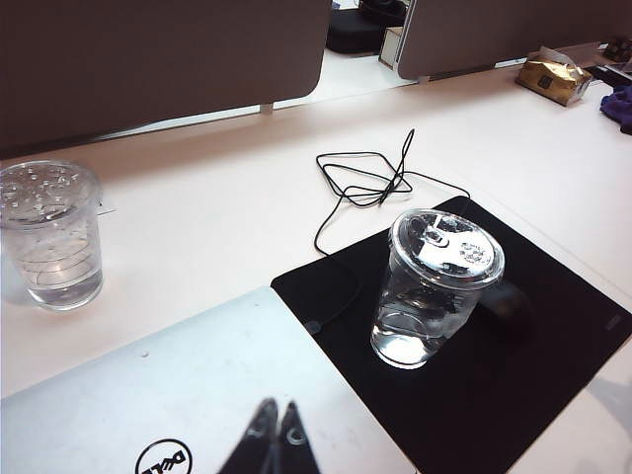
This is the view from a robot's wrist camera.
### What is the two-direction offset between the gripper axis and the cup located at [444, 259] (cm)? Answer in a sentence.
Move the gripper 10.2 cm to the right and 10.8 cm down.

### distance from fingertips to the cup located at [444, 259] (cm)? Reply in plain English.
Straight-line range from the fingertips to the cup located at [444, 259]: 28.2 cm.

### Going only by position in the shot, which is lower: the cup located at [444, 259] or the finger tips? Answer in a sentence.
In the shot, the finger tips appear lower than the cup located at [444, 259].

